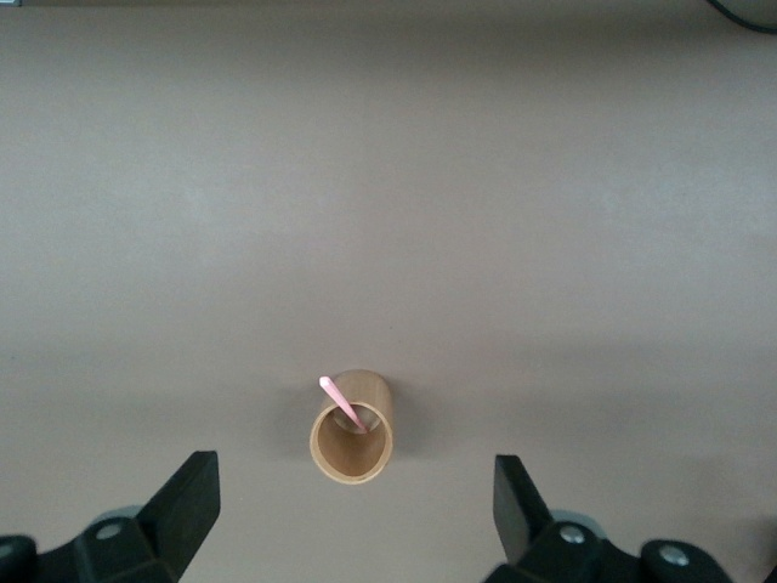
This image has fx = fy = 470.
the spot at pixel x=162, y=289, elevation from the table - 0.0cm
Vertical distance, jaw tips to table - 39.9cm
